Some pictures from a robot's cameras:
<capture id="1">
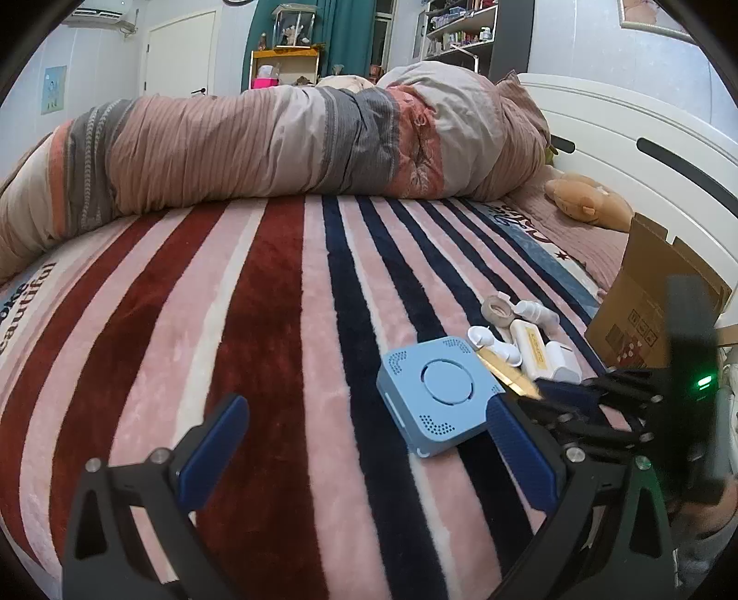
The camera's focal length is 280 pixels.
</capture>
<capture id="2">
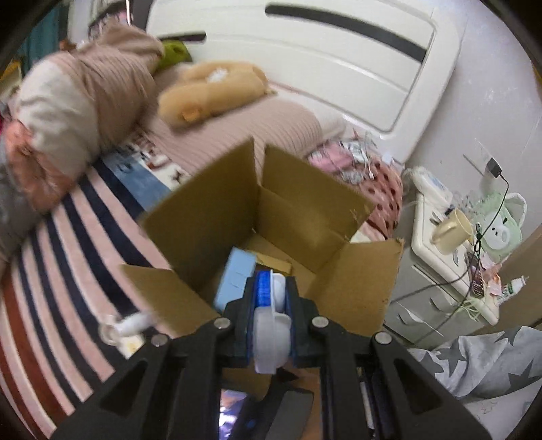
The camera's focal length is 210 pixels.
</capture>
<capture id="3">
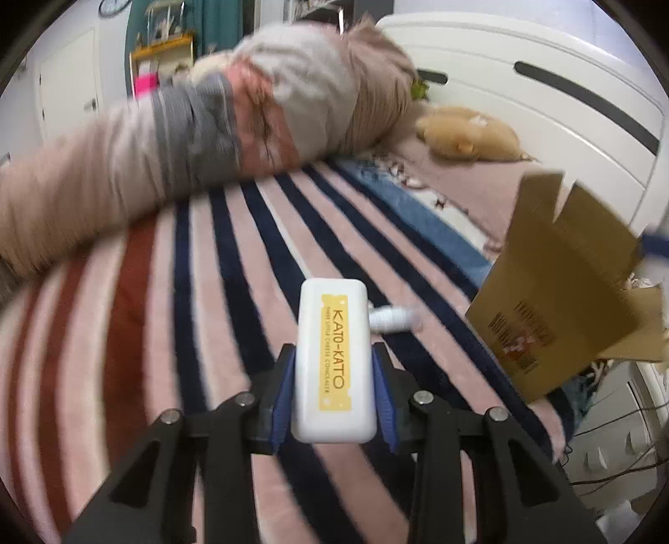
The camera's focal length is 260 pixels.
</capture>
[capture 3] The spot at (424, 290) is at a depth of 30 centimeters.
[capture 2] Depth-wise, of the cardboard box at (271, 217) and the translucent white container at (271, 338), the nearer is the translucent white container.
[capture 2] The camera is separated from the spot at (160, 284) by 15 centimeters.
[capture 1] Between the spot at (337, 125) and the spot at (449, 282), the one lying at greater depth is the spot at (337, 125).
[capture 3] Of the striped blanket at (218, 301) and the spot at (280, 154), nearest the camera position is the striped blanket at (218, 301).
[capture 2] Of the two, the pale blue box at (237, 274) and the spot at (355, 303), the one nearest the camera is the spot at (355, 303).
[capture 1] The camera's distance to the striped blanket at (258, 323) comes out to 25 centimeters.
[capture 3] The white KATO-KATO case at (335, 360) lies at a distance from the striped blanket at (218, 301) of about 22 centimeters.
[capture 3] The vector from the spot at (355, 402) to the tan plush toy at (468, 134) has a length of 54 centimeters.
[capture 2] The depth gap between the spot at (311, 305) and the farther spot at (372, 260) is 9 centimeters.
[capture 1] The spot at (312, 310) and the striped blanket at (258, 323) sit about 5 centimeters from each other.
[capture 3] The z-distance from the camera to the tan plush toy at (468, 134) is 41 centimeters.
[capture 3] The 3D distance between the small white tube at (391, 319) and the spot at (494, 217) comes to 29 centimeters.
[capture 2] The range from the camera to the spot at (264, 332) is 8 centimeters.
